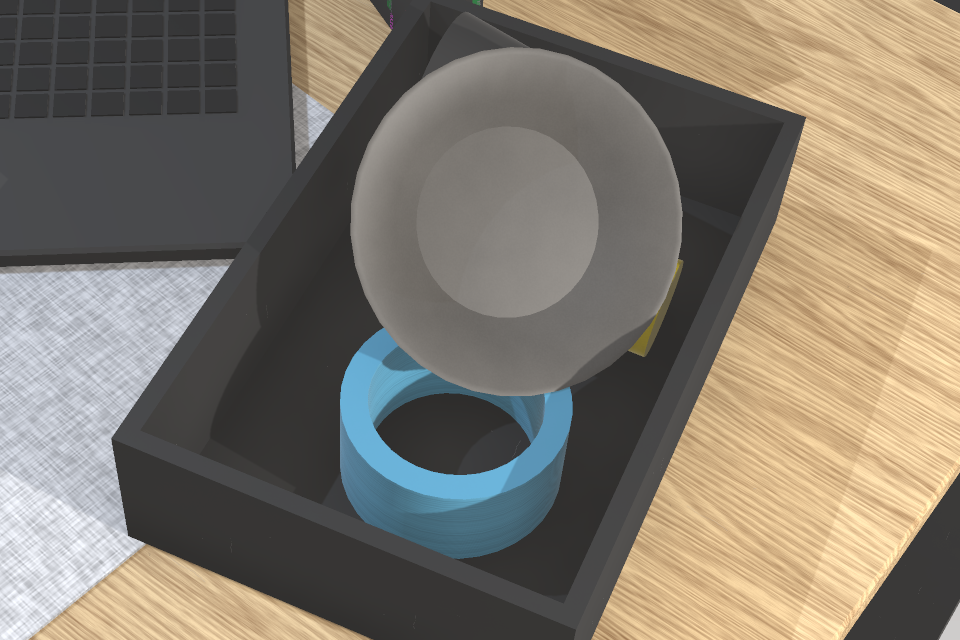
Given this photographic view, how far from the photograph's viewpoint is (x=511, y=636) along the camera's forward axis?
0.704m

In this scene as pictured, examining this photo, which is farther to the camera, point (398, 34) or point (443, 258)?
point (398, 34)

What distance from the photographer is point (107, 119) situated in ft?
2.991

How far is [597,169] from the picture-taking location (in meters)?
0.791

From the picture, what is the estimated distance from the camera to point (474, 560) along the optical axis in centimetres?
77.8

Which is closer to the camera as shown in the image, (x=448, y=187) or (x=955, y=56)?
(x=448, y=187)

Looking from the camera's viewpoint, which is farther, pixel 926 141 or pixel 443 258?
pixel 926 141

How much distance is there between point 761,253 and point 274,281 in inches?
9.77

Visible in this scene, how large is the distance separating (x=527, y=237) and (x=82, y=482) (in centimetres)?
22.3

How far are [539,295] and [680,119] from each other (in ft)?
0.469

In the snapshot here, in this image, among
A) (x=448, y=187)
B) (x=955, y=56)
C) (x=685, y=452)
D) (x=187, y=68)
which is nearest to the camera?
(x=448, y=187)

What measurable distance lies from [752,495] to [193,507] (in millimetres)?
252

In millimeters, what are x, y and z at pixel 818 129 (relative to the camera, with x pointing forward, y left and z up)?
(959, -180, 101)

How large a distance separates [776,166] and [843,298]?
9.1cm

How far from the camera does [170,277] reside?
2.845 feet

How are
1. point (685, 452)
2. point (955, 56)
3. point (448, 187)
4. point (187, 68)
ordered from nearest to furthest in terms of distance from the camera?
point (448, 187) → point (685, 452) → point (187, 68) → point (955, 56)

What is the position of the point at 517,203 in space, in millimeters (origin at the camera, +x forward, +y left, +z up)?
(784, -16, 51)

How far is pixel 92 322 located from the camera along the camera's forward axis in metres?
0.848

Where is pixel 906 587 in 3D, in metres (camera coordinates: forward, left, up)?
(1.457, -0.344, -0.216)

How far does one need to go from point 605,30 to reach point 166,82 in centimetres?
24.3

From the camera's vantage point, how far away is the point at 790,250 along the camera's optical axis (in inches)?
35.63

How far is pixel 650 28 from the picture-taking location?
3.276ft

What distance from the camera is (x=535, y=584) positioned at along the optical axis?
2.536 ft
